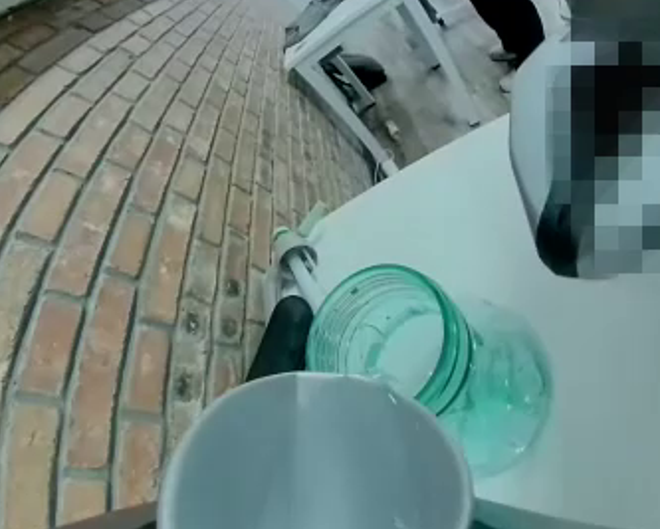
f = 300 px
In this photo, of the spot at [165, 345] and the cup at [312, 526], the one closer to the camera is the cup at [312, 526].
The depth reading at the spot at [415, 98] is 175 centimetres.
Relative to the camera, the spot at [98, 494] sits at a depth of 18 centimetres.
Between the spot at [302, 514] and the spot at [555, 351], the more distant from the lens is the spot at [555, 351].
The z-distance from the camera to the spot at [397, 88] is 191 centimetres.
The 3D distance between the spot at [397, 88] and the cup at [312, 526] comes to 225 centimetres.
